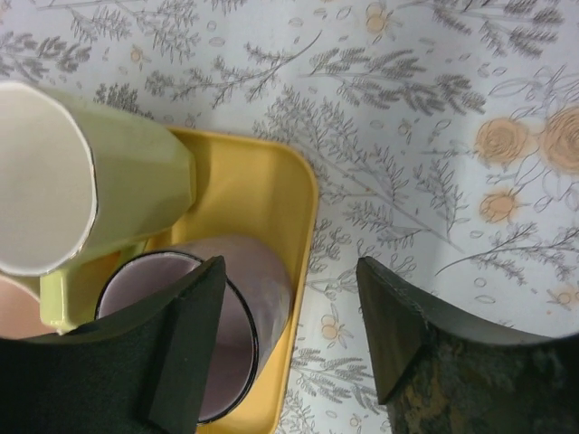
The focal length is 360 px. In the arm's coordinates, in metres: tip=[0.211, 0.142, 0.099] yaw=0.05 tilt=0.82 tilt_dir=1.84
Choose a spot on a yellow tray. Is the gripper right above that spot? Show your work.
Yellow tray: pixel (256, 184)
Going straight down, the gripper lands at: (324, 238)
Error right in the picture ≈ -0.045 m
Error up in the picture ≈ 0.036 m
Picture right, in the arm's axes = (cos(yaw), sin(yaw)) = (cos(0.05), sin(0.05)) = (0.999, 0.050)
Picture up, in the arm's axes = (-sin(yaw), cos(yaw)) = (-0.050, 0.999)
Move = error right × picture right + error up × picture up = -0.045 × (0.999, 0.050) + 0.036 × (-0.050, 0.999) = (-0.047, 0.034) m
Target = tip + move = (0.211, 0.142) + (-0.047, 0.034) = (0.164, 0.176) m
Distance to move = √((-0.047)² + 0.034²) = 0.058 m
Lined up (within 0.02 m)? 0.058 ≥ 0.02, so no
